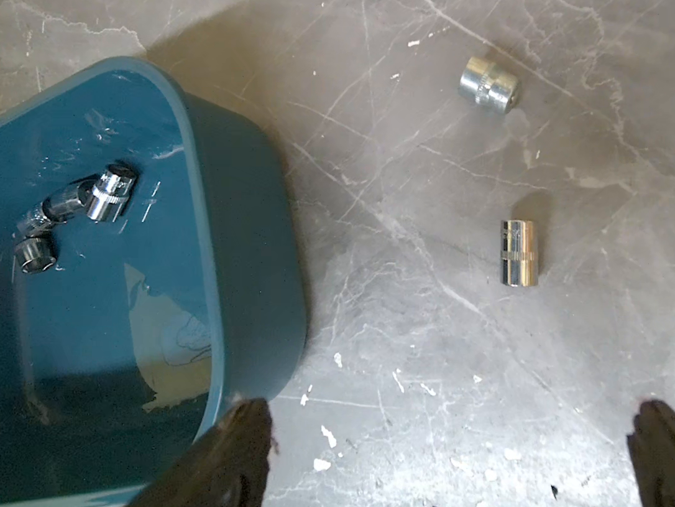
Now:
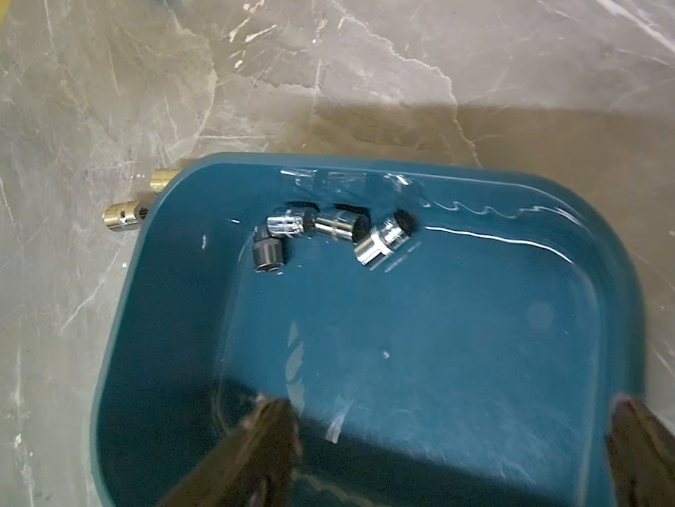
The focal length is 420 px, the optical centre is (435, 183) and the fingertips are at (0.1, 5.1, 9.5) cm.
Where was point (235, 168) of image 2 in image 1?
out of view
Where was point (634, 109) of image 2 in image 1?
out of view
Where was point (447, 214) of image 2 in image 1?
[148, 143]
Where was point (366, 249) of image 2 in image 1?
[95, 206]
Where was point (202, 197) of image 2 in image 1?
out of view
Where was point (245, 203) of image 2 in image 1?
out of view
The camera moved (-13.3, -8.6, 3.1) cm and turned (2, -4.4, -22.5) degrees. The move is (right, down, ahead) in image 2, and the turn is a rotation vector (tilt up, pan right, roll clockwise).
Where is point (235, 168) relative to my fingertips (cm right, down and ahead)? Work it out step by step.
In image 1: out of view, so can't triangulate
Estimated depth ~ 21.5 cm
Right of the camera = (x - centre x) * depth / focal length = (235 - 435) * 21.5 / 420 = -10.2 cm
Down from the camera = (y - centre y) * depth / focal length = (168 - 183) * 21.5 / 420 = -0.8 cm
From the fingertips = (right, down, depth) - fingertips = (-10.2, -0.8, 21.5) - (0.1, 5.1, 9.5) = (-10.3, -5.9, 12.0) cm
If I closed now, would that point be between the fingertips? no
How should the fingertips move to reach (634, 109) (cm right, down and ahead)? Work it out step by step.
In image 1: out of view, so can't triangulate
Estimated depth ~ 21.5 cm
Right of the camera ~ 10.2 cm
Down from the camera ~ -3.5 cm
From the fingertips = (right, down, depth) - fingertips = (10.2, -3.5, 21.5) - (0.1, 5.1, 9.5) = (10.1, -8.6, 12.0) cm
If I closed now, would that point be between the fingertips? no
